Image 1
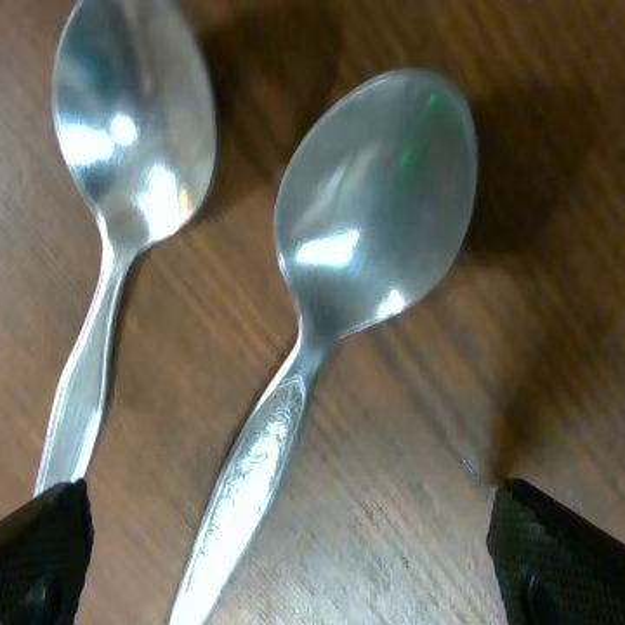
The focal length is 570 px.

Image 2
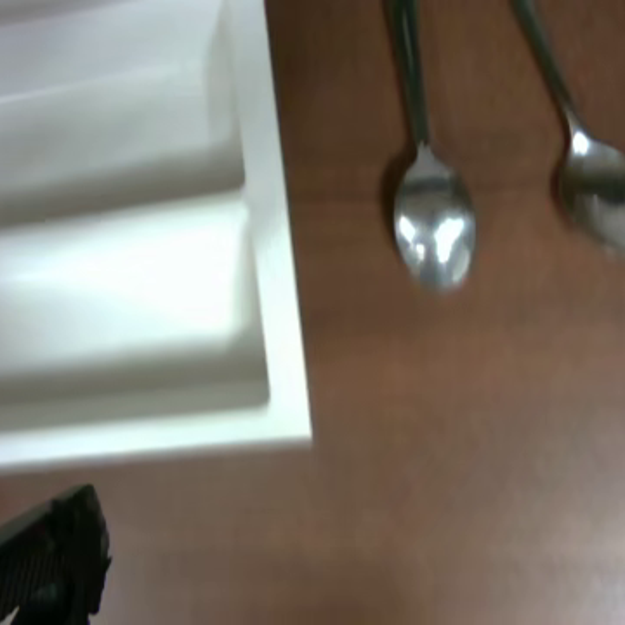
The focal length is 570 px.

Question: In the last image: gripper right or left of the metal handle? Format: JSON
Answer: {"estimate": "left"}

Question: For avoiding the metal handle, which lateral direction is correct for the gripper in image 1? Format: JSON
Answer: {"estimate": "right"}

